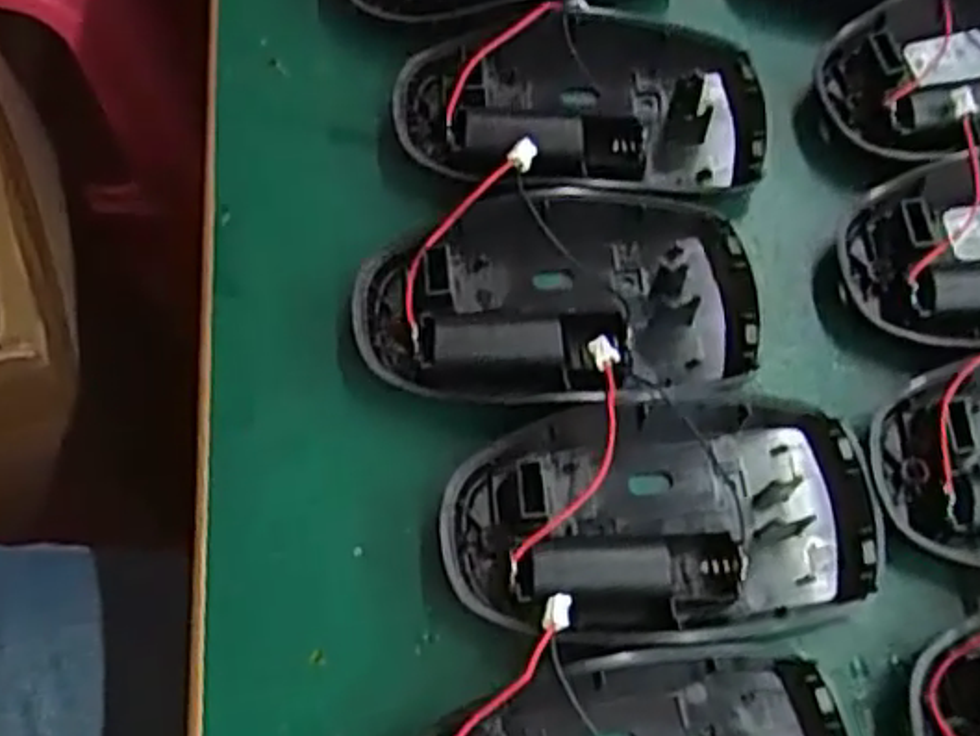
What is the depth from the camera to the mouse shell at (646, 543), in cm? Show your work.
Opposite edges: (438, 538), (882, 515)
Real size across the line of sight ≈ 10.8 cm
Apparent size = √((882 - 438)² + (538 - 515)²) = 445 px
Focal length ≈ 1040 px
Distance from the camera = focal length · real size / apparent size = 1040 · 10.8 / 445 = 25.2 cm
